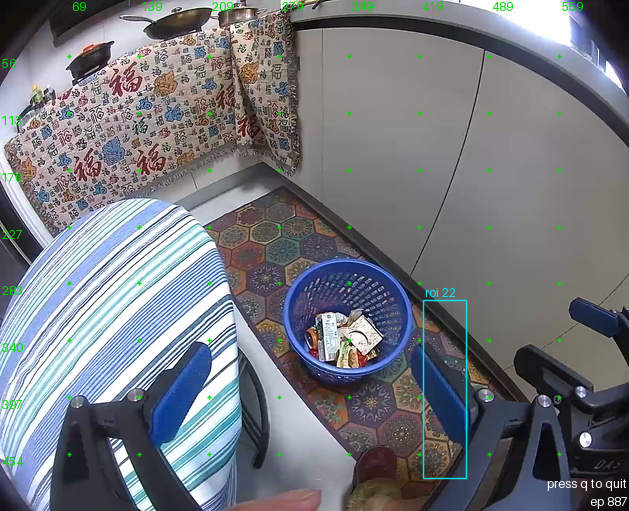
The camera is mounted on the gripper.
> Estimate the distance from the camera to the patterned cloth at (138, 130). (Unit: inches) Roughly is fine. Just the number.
24
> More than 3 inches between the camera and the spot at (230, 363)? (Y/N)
Y
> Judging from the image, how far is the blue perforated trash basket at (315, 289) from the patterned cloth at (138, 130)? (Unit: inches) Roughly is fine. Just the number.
33
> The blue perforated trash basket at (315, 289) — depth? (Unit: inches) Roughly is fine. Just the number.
22
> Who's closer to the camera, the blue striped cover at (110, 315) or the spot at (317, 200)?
blue striped cover at (110, 315)
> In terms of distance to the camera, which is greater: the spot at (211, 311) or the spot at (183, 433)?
spot at (211, 311)
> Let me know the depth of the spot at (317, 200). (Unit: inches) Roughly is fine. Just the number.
36
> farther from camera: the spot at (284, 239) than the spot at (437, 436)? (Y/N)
Y
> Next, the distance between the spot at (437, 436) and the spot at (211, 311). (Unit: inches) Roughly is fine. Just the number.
27
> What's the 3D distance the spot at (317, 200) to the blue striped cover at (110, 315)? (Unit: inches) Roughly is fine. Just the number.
33
